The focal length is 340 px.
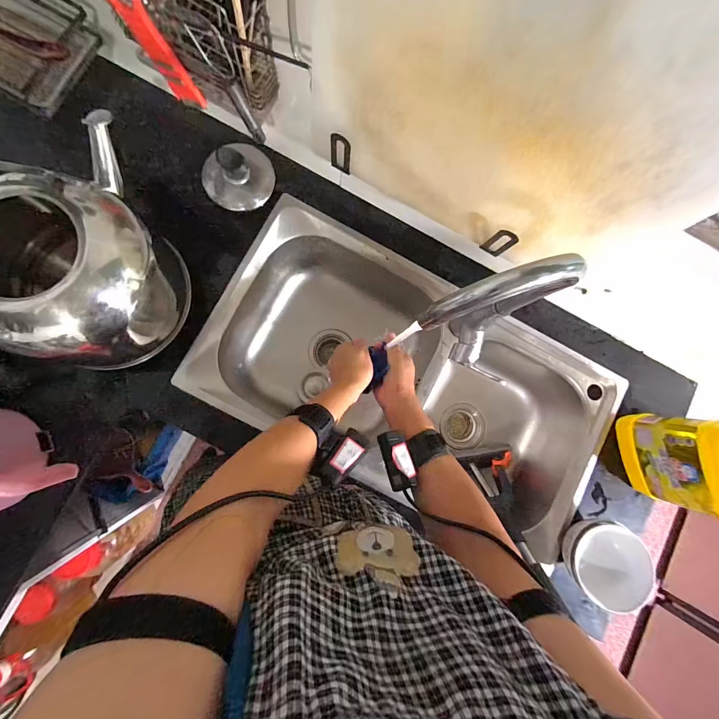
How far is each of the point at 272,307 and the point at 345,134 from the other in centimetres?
41.1

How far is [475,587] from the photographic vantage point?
27.1cm

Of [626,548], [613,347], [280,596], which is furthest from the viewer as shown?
[613,347]

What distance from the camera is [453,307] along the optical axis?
33.2cm

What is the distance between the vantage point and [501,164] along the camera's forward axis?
37.8 cm

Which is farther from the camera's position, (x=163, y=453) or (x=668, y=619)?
(x=668, y=619)

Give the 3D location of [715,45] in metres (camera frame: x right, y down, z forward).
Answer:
(0.251, -0.222, 0.237)

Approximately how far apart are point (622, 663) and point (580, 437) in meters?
1.258

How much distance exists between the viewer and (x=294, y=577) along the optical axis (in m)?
0.235

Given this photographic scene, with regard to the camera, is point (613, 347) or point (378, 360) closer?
point (378, 360)

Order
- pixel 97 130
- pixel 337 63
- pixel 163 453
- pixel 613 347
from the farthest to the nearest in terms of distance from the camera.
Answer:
pixel 163 453 → pixel 613 347 → pixel 97 130 → pixel 337 63

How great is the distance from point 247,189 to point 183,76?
19.6 centimetres

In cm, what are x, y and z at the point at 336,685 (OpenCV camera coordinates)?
(-1.2, 16.7, 17.2)

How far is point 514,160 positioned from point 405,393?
305mm

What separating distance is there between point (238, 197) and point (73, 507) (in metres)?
0.800

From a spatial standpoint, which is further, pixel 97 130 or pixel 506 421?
pixel 506 421

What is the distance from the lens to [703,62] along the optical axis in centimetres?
24.6

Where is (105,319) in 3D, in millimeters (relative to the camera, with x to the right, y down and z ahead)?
(-315, -50, 417)

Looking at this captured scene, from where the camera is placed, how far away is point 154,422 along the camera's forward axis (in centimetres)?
100.3

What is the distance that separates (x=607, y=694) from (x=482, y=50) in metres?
0.507

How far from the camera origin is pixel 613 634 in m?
1.253

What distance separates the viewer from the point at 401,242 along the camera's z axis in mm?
661

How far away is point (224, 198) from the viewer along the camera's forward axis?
624 millimetres
